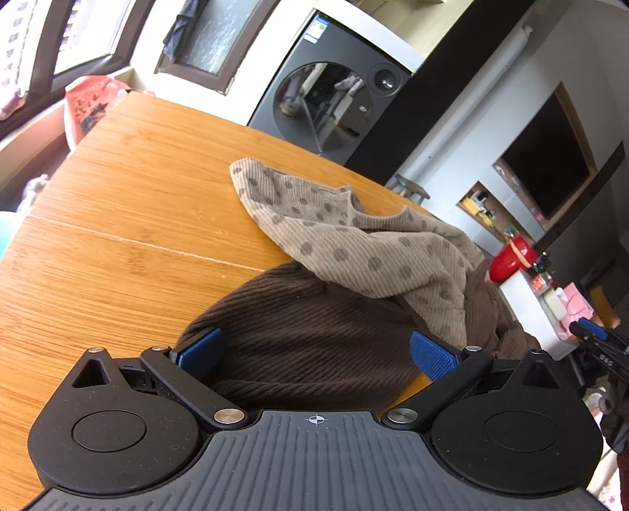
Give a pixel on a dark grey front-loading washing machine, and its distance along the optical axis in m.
x=330, y=106, 1.3 meters
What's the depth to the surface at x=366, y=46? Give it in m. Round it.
1.1 meters
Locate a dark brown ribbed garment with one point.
x=311, y=334
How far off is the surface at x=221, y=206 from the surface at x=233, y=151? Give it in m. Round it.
0.1 meters
